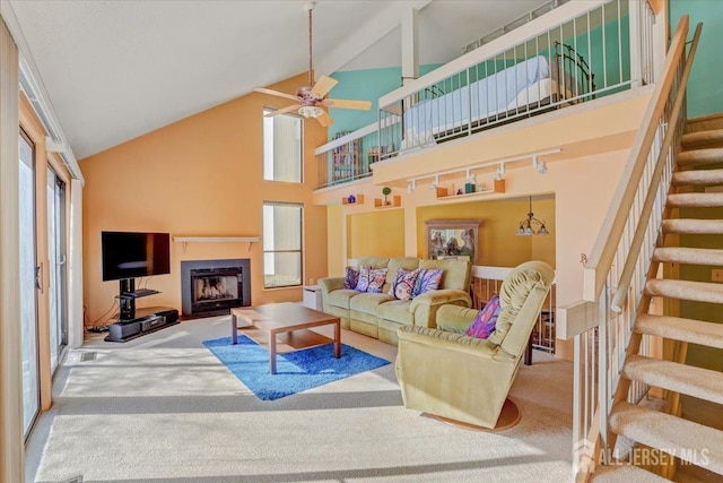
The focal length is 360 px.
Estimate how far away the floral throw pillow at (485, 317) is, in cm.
277.5
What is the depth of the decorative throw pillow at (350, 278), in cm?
575.8
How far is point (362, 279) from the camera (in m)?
5.53
